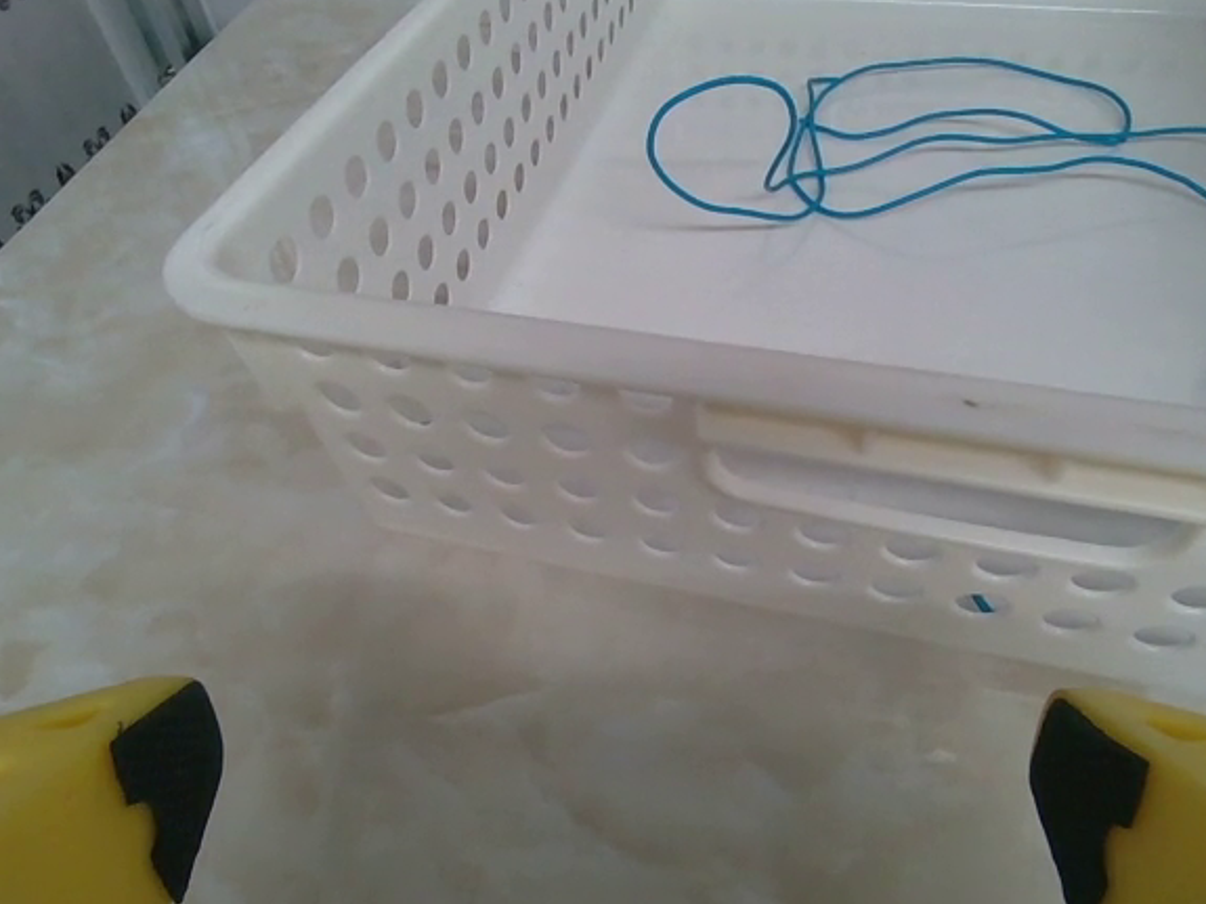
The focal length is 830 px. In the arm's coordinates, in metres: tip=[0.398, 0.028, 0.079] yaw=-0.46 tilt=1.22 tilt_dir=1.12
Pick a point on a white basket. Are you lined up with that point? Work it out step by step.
White basket: pixel (949, 422)
Where the gripper would land if it went straight down: (636, 889)
Gap right in the picture ≈ 0.041 m
Gap up in the picture ≈ 0.029 m
Picture right, in the arm's axes = (cos(yaw), sin(yaw)) = (cos(-0.46), sin(-0.46)) = (0.896, -0.444)
Picture up, in the arm's axes = (-sin(yaw), cos(yaw)) = (0.444, 0.896)
Move = gap right × picture right + gap up × picture up = 0.041 × (0.896, -0.444) + 0.029 × (0.444, 0.896) = (0.050, 0.008) m
New position = tip + move = (0.398, 0.028) + (0.050, 0.008) = (0.448, 0.036) m
Length of the move = √(0.050² + 0.008²) = 0.051 m
Lined up (within 0.02 m)? 0.051 ≥ 0.02, so no
